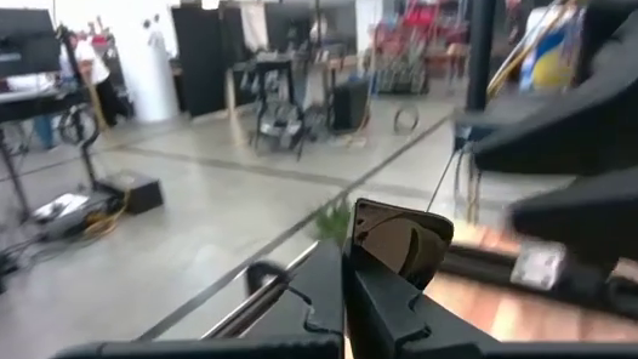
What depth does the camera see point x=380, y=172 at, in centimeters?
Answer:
~361.0 cm
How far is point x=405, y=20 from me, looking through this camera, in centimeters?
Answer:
~509.1 cm
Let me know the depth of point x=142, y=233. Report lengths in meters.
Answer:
~2.773 m
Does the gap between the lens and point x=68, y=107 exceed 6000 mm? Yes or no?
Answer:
no
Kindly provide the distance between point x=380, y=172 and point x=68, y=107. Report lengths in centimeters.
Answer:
~256.7 cm
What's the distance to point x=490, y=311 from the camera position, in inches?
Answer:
~19.9 in
